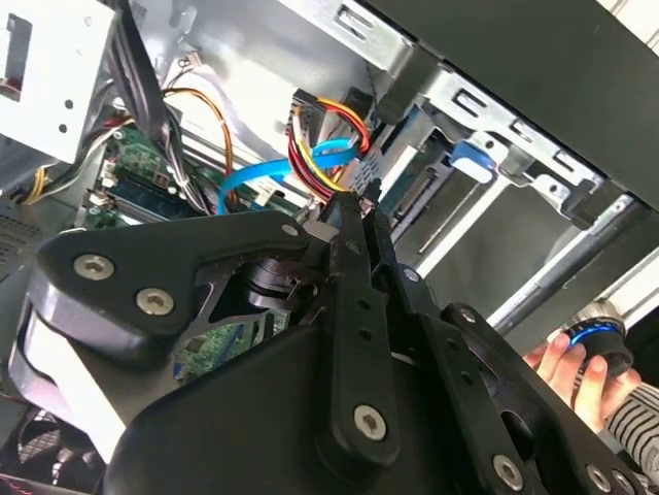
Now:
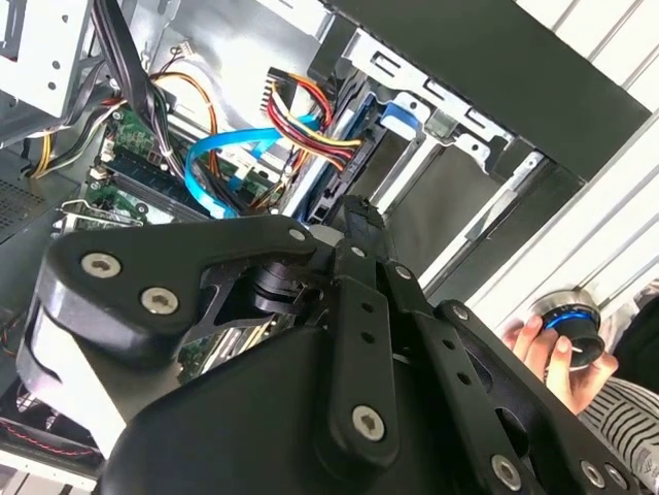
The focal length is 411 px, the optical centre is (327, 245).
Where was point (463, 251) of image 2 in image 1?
[532, 299]
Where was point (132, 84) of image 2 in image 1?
[149, 113]
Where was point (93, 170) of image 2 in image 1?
[93, 196]
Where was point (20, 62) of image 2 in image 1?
[24, 101]
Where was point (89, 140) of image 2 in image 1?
[87, 162]
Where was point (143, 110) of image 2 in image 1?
[157, 138]
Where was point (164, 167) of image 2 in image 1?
[173, 191]
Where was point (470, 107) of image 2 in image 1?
[559, 149]
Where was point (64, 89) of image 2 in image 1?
[78, 132]
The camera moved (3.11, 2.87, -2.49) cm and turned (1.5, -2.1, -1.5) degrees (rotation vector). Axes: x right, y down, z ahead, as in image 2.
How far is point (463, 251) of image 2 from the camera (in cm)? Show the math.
Same point in image 1: (532, 299)
Lens distortion: small
With the camera's turn undone = (532, 299) rotated by (-1.5, 2.1, 1.5) degrees = (550, 317)
Disparity in x = 550 − 463 = 87 px
Pixels from centre = 550 − 327 = 223 px
Depth = (focal length × move right − pixels from centre × move ahead) / disparity = (411 × 3.11 − 223 × (-2.49)) / 87 = (1278.21 − (-555.27)) / 87 = 1833.48 / 87 = 21.1 cm
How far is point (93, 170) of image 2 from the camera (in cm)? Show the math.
Same point in image 1: (93, 196)
Lens distortion: small
With the camera's turn undone = (93, 196) rotated by (-1.5, 2.1, 1.5) degrees = (114, 202)
Disparity in y = 202 − 170 = 32 px
Pixels from centre = 202 − 245 = -43 px
Depth = (focal length × move down − pixels from centre × move ahead) / disparity = (411 × 2.87 − (-43) × (-2.49)) / 32 = (1179.57 − 107.07) / 32 = 1072.5 / 32 = 33.5 cm
